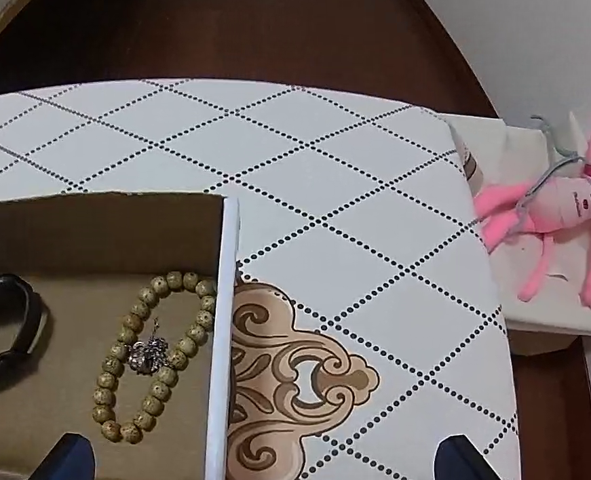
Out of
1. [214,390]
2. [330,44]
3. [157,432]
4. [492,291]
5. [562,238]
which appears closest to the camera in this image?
[214,390]

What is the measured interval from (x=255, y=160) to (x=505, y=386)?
21.6cm

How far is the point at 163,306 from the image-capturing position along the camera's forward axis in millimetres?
212

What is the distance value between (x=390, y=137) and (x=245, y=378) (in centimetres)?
21.3

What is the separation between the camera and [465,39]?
1112 millimetres

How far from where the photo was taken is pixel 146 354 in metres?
0.194

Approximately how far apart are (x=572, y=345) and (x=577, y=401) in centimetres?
11.1

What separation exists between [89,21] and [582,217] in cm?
145.6

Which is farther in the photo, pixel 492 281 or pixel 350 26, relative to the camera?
pixel 350 26

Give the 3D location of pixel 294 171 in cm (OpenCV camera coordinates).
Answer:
(0.0, -4.7, 28.0)

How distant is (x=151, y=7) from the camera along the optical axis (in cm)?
122.4

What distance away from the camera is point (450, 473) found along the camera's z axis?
0.091 metres

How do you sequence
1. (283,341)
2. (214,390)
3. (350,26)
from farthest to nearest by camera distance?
(350,26), (283,341), (214,390)

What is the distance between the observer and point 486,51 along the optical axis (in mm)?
1006

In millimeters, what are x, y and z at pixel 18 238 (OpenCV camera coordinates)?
(-140, -7, 181)

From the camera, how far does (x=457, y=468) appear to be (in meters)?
0.088

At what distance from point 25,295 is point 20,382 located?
0.047 m

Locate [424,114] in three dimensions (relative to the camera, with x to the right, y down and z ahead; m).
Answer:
(0.111, -0.111, 0.341)

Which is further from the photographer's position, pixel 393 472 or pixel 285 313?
pixel 285 313

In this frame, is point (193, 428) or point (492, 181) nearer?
point (193, 428)

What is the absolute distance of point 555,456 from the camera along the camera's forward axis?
0.609 metres

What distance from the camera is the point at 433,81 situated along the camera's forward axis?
3.861 ft

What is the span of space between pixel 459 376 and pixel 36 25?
62.90 inches
